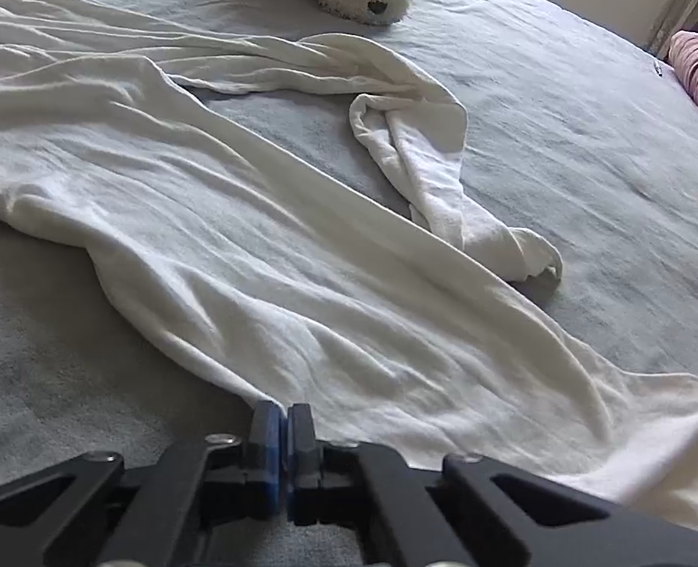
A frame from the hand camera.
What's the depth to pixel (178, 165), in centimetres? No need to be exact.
Seen from the camera, pixel (178, 165) lies at a depth of 24 centimetres.
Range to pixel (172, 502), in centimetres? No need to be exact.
The distance from the camera to pixel (172, 502) is 7 centimetres.
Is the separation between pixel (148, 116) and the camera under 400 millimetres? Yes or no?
Yes.
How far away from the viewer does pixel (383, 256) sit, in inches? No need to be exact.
Pixel (383, 256) sits 9 inches from the camera.
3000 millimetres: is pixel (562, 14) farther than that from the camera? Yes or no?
No.
